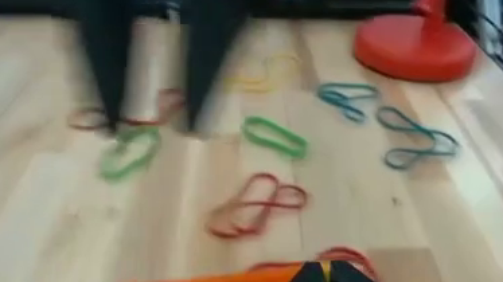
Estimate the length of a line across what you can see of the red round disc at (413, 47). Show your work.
Physical size ≈ 14.2 cm
Endpoints: (356, 41), (474, 55)
Apparent size = √((474 − 356)² + (55 − 41)²) = 119 px
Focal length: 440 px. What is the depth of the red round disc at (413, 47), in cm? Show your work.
Distance = focal length × physical size / apparent size = 440 × 14.2 / 119 = 52.5 cm
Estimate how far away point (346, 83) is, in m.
0.488
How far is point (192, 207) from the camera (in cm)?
32.9
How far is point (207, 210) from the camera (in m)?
0.327
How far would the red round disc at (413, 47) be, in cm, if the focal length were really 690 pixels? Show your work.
Distance = focal length × physical size / apparent size = 690 × 14.2 / 119 = 82.3 cm
